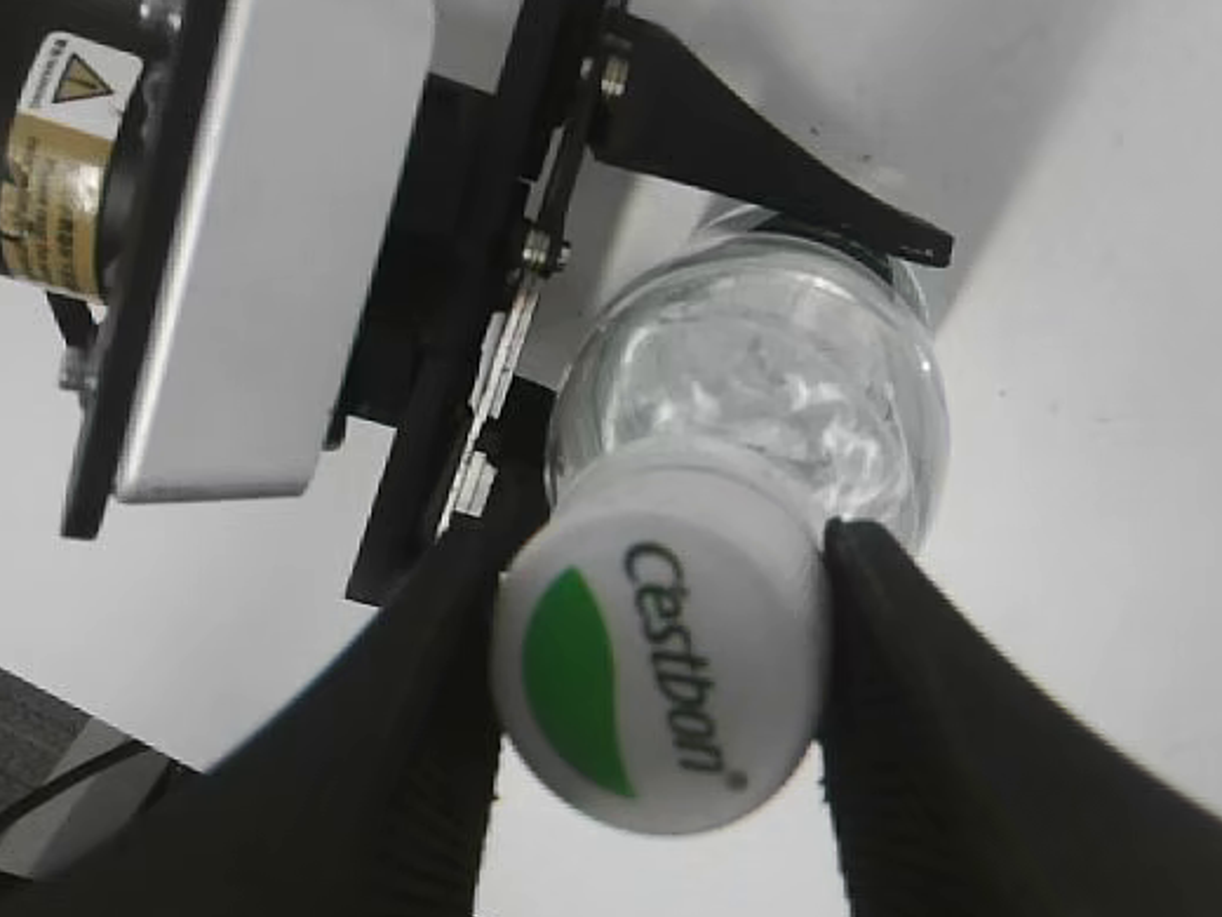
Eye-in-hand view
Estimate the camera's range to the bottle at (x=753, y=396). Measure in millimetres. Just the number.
149
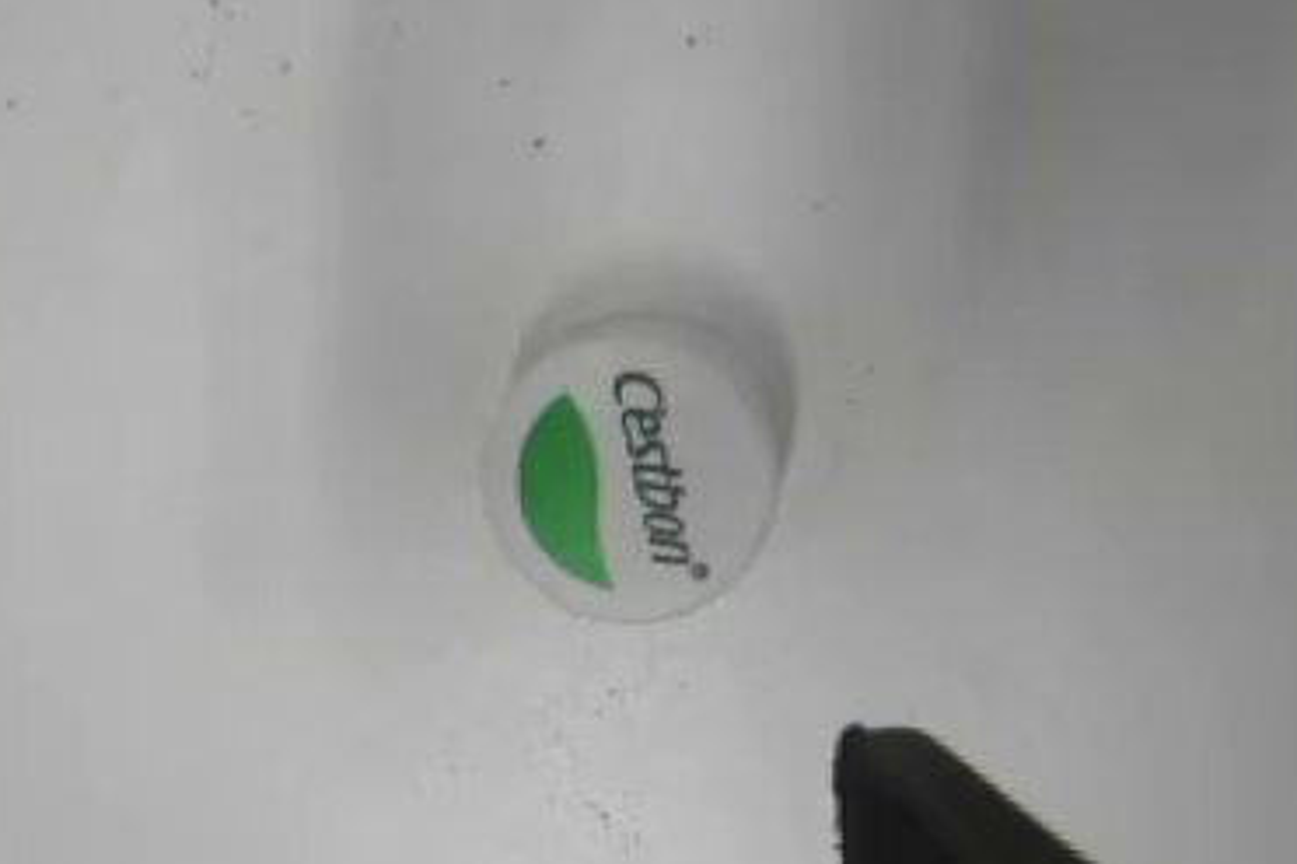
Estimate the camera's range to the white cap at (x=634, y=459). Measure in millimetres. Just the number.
172
